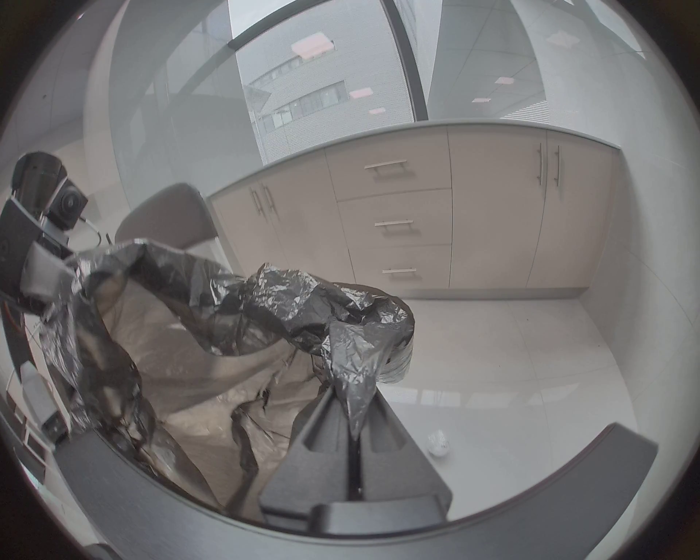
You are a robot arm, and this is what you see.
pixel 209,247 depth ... 50 cm
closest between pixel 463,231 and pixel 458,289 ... Pixel 463,231
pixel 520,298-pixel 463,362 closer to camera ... Pixel 463,362
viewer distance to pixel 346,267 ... 92 cm
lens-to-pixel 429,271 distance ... 80 cm
